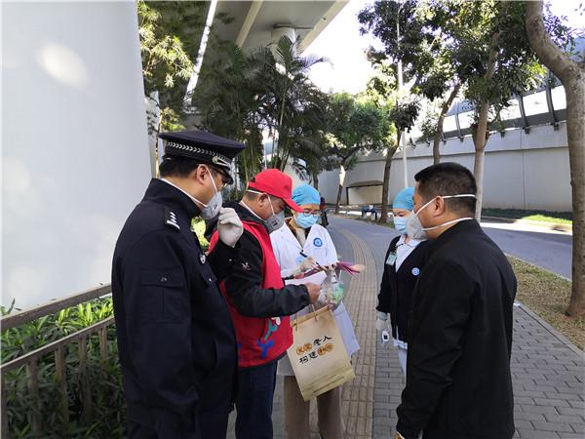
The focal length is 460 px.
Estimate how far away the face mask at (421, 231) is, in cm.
149.8
